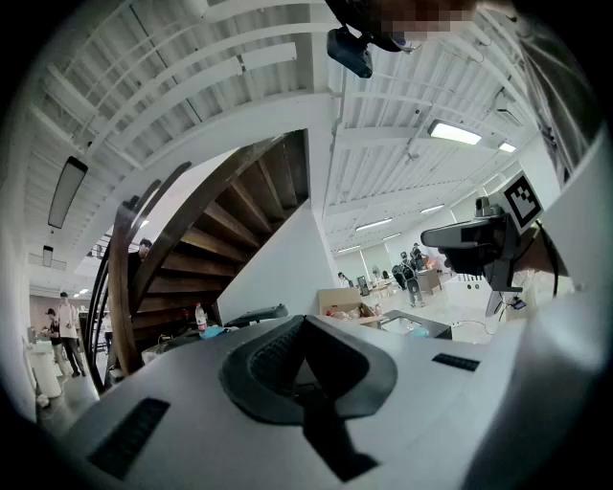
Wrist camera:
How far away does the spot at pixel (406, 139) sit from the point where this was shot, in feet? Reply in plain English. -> The distance between the camera and the spot at pixel (406, 139) comes out to 4.0 feet.
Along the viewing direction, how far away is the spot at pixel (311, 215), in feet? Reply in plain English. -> In this image, the depth of the spot at pixel (311, 215) is roughly 7.0 feet.
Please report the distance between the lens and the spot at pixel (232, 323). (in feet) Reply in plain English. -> The spot at pixel (232, 323) is at a depth of 4.4 feet.
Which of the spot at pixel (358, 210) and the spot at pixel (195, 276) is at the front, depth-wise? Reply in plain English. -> Of the spot at pixel (358, 210) and the spot at pixel (195, 276), the lower depth value goes to the spot at pixel (195, 276).
